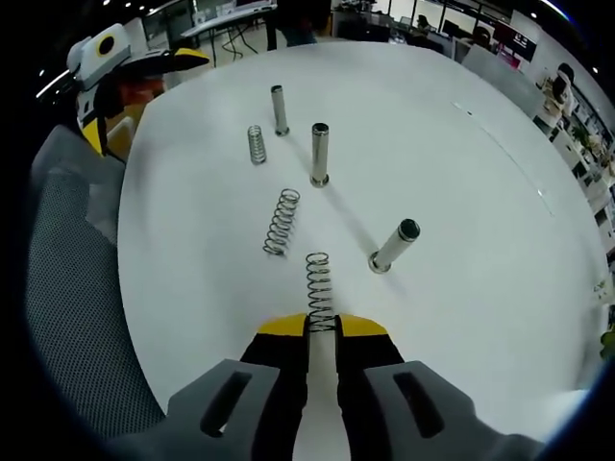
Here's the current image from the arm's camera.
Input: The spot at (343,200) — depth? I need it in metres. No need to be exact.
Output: 0.17 metres.
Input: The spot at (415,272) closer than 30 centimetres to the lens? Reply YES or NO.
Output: YES.
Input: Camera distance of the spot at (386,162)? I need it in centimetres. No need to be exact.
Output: 19 centimetres.
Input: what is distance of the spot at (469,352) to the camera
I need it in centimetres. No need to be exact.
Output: 10 centimetres.
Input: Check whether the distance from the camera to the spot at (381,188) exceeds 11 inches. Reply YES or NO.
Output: NO.
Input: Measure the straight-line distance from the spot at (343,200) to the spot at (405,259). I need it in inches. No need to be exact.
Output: 3 inches.
